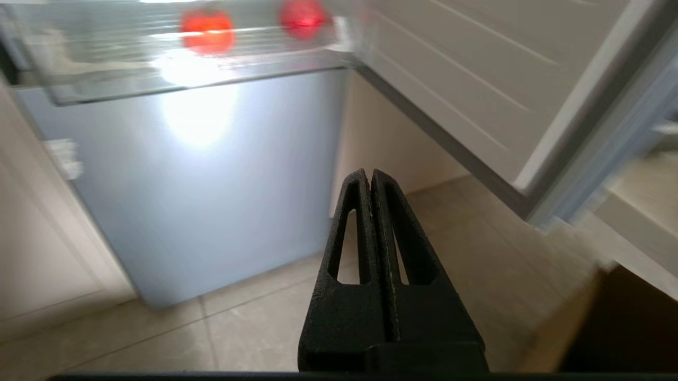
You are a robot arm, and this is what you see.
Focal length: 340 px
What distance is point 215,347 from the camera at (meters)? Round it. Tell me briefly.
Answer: Point 215,347 sits 1.05 meters from the camera.
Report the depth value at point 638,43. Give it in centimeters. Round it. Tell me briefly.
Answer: The depth of point 638,43 is 29 centimeters.
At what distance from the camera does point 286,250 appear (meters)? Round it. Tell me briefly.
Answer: The z-distance from the camera to point 286,250 is 1.19 meters.
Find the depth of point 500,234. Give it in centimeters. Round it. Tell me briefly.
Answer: Looking through the camera, point 500,234 is about 148 centimeters away.
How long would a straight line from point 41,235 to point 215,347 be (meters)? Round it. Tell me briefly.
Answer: A straight line from point 41,235 to point 215,347 would be 0.55 meters long.
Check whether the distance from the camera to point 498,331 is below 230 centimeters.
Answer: Yes.
